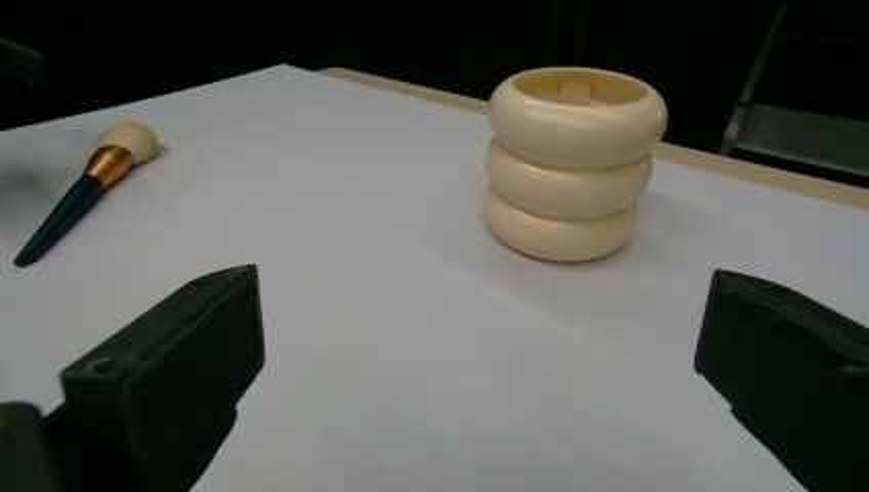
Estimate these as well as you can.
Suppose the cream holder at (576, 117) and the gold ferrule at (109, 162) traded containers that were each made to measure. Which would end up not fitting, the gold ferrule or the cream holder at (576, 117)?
The cream holder.
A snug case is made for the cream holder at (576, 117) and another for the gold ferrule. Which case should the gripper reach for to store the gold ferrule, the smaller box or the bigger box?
The smaller box.
